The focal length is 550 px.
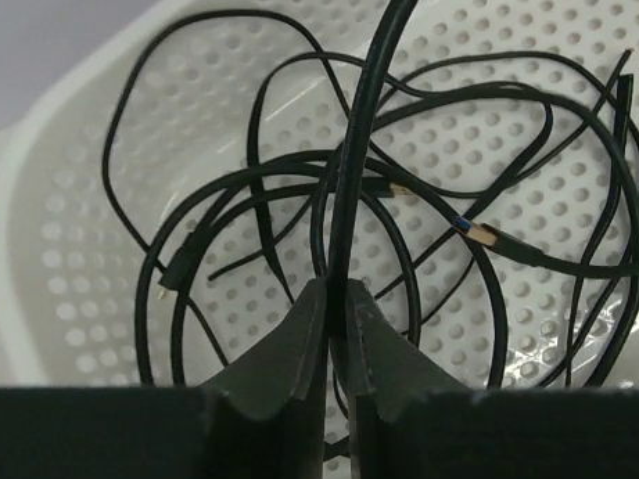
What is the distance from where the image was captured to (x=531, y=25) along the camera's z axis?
0.259 metres

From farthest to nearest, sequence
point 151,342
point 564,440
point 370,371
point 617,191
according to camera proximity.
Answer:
point 151,342 → point 617,191 → point 370,371 → point 564,440

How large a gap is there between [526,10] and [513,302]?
14.3cm

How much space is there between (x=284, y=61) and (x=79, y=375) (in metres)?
0.166

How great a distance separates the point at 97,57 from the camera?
218 millimetres

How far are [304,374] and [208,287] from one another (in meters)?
0.201

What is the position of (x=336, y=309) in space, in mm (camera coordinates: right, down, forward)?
(4, 17, 136)

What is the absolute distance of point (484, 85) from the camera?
0.256 m

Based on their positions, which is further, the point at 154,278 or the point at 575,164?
the point at 154,278

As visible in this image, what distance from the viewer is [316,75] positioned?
0.904 feet

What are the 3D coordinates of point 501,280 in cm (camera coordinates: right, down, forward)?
(8.4, 1.9, 24.9)

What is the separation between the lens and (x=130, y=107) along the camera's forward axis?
23.8 centimetres

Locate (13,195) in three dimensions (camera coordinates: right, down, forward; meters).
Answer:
(-0.121, -0.017, 0.219)

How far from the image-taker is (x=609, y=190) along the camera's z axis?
24.3 cm

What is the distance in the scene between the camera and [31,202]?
0.740ft

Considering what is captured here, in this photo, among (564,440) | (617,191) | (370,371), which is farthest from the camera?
(617,191)

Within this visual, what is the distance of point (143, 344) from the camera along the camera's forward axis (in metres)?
0.245

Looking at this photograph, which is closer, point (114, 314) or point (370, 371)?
point (370, 371)

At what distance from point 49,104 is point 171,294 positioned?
108 mm

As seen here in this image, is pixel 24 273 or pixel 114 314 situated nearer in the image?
pixel 24 273

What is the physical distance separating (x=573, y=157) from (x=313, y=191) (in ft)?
0.406

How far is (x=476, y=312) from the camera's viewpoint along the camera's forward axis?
9.85 inches

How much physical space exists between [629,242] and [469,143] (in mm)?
85
